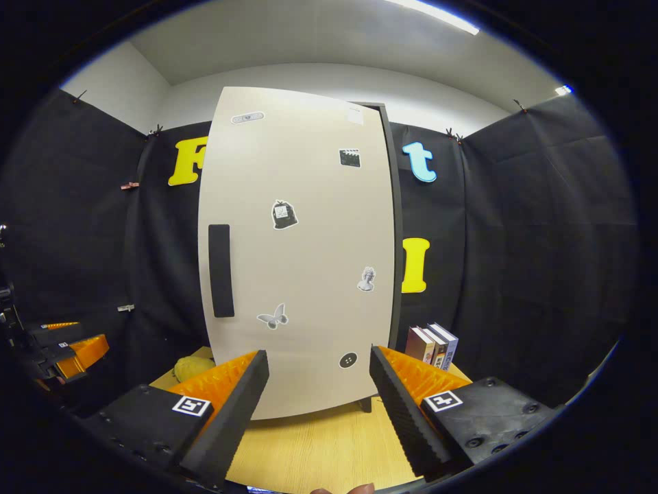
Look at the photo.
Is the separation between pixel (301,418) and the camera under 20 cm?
no

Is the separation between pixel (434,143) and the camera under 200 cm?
yes

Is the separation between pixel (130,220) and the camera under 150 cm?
yes

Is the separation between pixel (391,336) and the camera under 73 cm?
yes

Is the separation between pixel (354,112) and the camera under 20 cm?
no

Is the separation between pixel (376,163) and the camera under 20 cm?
no

